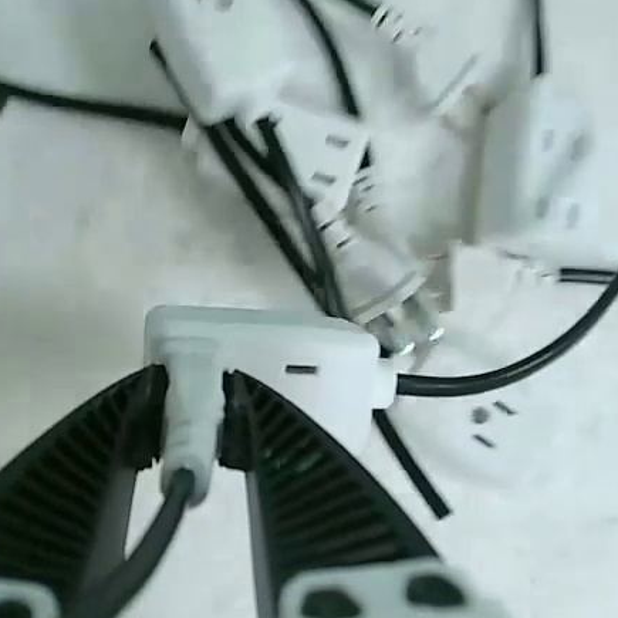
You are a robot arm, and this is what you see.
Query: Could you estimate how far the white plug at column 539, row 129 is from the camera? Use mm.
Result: around 191 mm
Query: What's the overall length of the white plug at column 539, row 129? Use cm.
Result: around 5.3 cm
